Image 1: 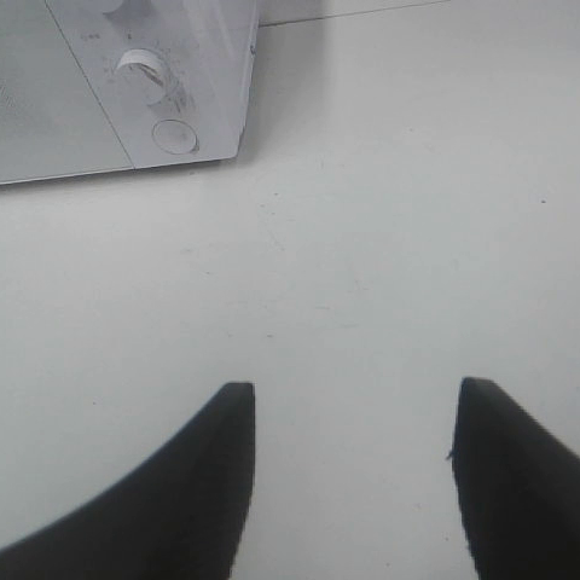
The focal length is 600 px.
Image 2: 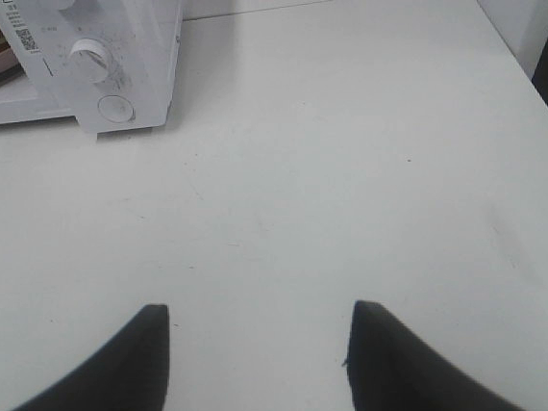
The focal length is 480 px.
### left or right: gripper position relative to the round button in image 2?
right

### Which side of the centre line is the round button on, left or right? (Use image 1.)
left

